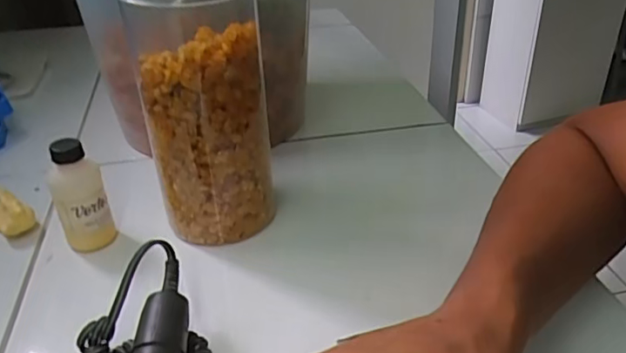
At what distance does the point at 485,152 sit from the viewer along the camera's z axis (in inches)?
85.55

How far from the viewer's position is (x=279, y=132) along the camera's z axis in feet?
1.846

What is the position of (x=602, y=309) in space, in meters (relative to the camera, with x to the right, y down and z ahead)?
(0.200, 0.092, 0.361)

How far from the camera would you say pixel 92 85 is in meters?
0.702

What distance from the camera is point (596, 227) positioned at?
34.0 centimetres

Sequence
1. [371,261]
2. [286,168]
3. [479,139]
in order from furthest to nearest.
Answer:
[479,139] → [286,168] → [371,261]

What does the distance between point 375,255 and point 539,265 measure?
0.465 ft

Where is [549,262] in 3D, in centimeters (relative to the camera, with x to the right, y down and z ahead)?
(13.4, 4.9, 29.8)

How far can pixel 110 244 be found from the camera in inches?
16.88

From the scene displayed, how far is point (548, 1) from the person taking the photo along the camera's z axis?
2060 mm

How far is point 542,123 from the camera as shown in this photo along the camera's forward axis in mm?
2357

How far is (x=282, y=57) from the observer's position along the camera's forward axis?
525mm

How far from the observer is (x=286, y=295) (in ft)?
1.235

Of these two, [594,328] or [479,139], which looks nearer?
[594,328]

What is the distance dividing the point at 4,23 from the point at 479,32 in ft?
7.651

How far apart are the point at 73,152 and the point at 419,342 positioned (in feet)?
0.943

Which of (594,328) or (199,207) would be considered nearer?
(594,328)

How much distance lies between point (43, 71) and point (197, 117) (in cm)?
49.3

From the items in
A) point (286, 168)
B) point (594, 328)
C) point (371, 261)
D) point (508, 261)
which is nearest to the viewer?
point (508, 261)

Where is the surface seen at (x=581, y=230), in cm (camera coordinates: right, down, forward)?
(16.8, 3.4, 32.9)

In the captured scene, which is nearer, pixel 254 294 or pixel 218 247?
pixel 254 294

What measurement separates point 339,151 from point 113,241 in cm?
23.8

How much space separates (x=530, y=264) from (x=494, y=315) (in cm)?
5.1
